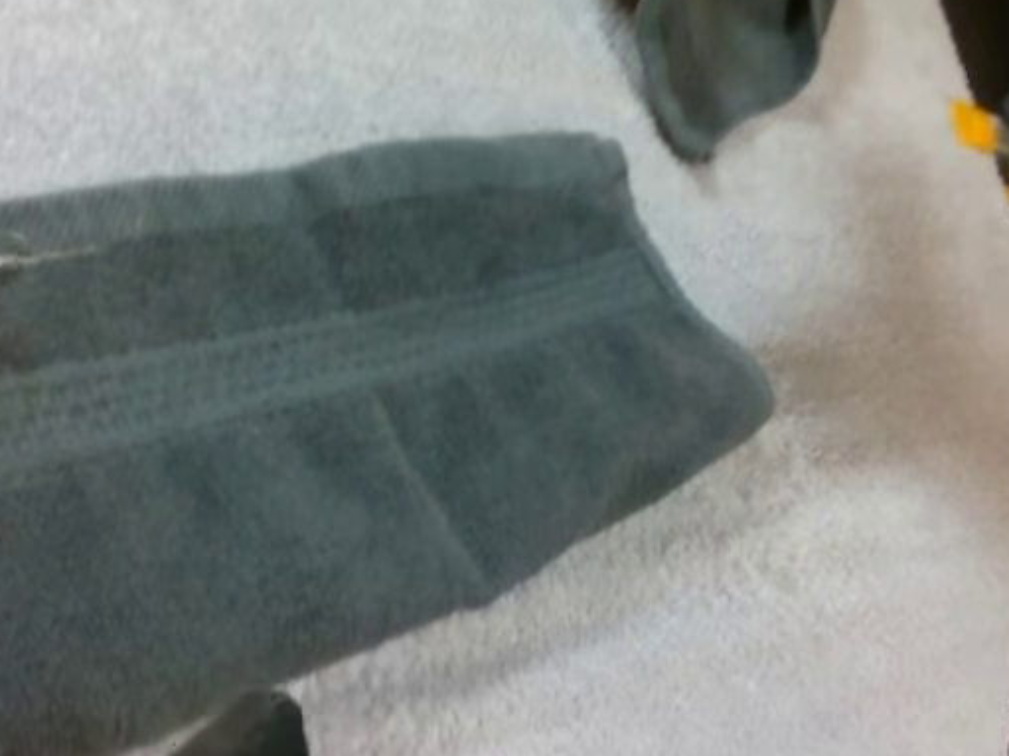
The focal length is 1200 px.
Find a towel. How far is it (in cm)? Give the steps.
Position in the image: (291, 415)
Opposite edges: (191, 178), (379, 640)
Apparent span = sqrt((379 - 191)^2 + (640 - 178)^2) = 499 px
True span: about 13.7 cm
Distance from the camera = focal length * true span / apparent span = 1200 * 13.7 / 499 = 32.9 cm
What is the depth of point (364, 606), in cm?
32.8
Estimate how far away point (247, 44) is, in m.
0.360
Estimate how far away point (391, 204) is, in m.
0.376
